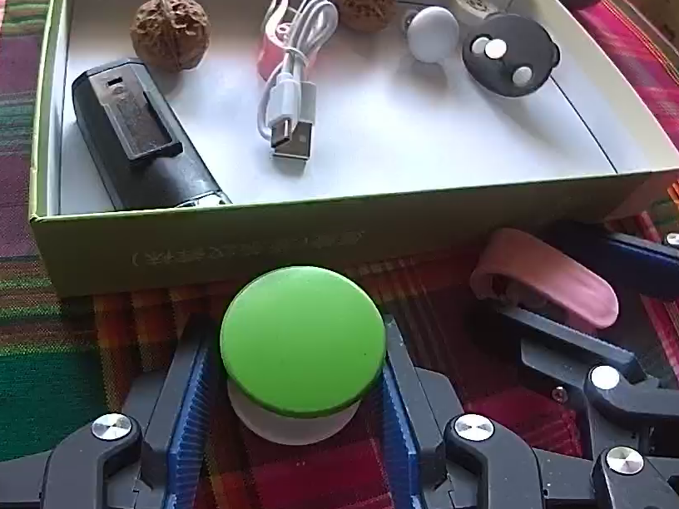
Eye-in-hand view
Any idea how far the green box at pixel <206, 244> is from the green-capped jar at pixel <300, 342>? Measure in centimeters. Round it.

3 centimeters

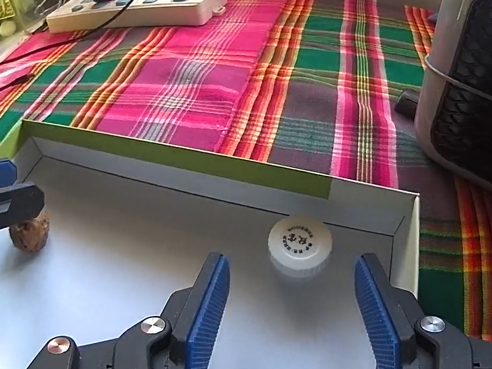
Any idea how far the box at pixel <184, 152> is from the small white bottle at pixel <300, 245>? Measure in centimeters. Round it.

7 centimeters

